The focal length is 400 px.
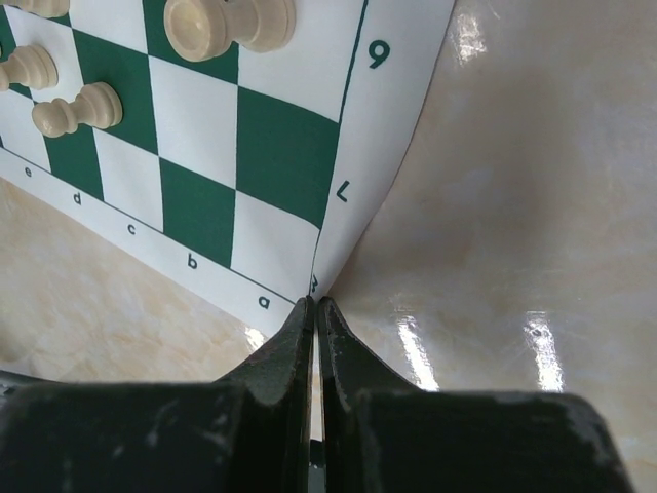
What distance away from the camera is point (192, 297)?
0.658ft

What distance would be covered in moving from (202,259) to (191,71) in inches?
3.04

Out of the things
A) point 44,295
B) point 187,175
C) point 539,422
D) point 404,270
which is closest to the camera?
point 539,422

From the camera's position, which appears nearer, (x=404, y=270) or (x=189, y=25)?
(x=189, y=25)

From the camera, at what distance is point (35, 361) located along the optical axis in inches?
16.39

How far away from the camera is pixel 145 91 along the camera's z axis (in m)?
0.145

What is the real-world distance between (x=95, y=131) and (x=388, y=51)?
133 mm

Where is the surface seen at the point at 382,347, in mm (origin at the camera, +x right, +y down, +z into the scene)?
(21, 37, 153)

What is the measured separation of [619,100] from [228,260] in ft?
0.450

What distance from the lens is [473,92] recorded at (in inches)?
3.69

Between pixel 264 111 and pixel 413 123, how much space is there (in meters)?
0.047

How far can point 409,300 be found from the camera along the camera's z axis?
13.5cm

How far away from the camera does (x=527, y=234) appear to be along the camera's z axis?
105 millimetres

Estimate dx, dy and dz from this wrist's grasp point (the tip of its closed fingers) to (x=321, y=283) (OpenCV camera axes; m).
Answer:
(0.001, -0.008, 0.000)

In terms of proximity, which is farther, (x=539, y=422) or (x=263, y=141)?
(x=263, y=141)

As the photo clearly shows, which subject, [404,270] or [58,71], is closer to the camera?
[404,270]

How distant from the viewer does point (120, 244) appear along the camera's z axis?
205 mm

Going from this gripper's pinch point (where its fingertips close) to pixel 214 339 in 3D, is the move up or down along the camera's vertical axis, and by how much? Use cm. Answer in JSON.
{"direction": "down", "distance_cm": 2.7}

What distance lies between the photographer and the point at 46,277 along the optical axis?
0.927 feet

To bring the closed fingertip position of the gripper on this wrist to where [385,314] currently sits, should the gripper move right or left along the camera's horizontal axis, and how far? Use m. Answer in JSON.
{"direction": "right", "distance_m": 0.024}

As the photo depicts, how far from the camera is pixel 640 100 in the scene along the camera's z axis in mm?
80

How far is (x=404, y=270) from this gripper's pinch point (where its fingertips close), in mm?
37

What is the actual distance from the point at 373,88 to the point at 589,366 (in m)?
0.100

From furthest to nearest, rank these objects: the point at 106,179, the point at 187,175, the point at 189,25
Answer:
1. the point at 106,179
2. the point at 187,175
3. the point at 189,25

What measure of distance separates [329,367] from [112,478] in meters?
0.060

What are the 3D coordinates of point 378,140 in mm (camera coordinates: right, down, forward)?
(14, -30, 111)

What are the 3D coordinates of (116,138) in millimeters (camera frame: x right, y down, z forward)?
(-88, -46, 165)
